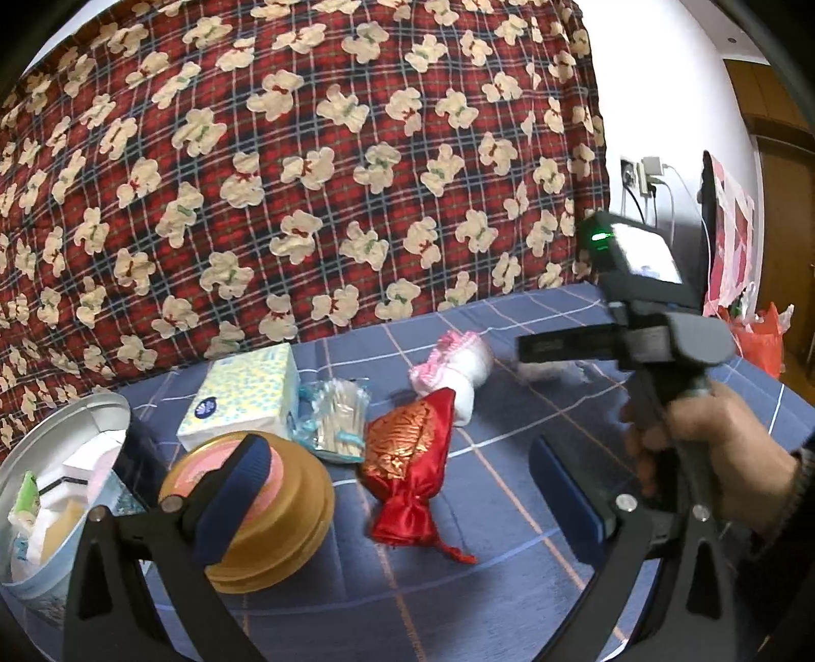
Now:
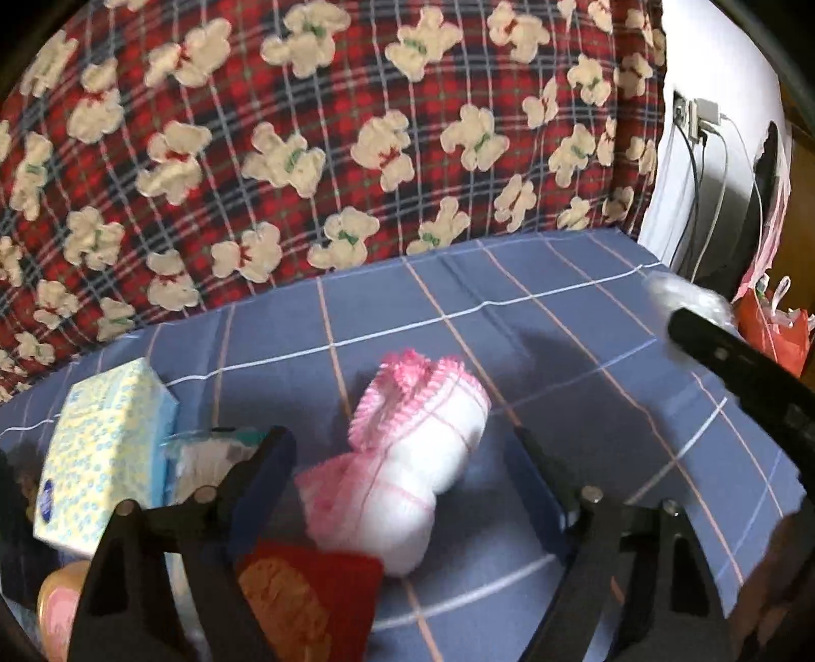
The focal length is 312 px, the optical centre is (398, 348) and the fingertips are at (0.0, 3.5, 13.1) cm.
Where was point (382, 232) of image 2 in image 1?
[422, 296]
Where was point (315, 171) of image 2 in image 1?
[382, 254]
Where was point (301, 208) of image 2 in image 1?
[373, 277]
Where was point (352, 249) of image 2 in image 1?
[403, 307]
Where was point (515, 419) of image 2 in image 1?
[511, 372]
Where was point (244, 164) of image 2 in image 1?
[340, 246]
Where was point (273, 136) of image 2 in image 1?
[358, 230]
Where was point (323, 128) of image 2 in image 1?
[387, 227]
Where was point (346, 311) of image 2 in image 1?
[405, 338]
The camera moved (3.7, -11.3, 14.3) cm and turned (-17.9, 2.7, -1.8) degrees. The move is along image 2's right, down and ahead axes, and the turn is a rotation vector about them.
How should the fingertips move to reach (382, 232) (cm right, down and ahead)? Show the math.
In image 1: (422, 296)
Lens distortion: too large to triangulate
Estimated depth ≈ 30.5 cm
Right of the camera ≈ -1.6 cm
Down from the camera ≈ -12.0 cm
From the fingertips = (right, down, depth) - fingertips = (-1.6, -12.0, 30.5) - (0.0, 3.5, 13.1) = (-1.6, -15.5, 17.4) cm
Between the fingers? no
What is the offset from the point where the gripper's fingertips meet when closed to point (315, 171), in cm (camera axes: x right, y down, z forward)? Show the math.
In image 1: (382, 254)
Lens distortion: too large to triangulate
Estimated depth ≈ 23.8 cm
Right of the camera ≈ -7.4 cm
Down from the camera ≈ -15.7 cm
From the fingertips = (right, down, depth) - fingertips = (-7.4, -15.7, 23.8) - (0.0, 3.5, 13.1) = (-7.4, -19.2, 10.7) cm
Between the fingers? no
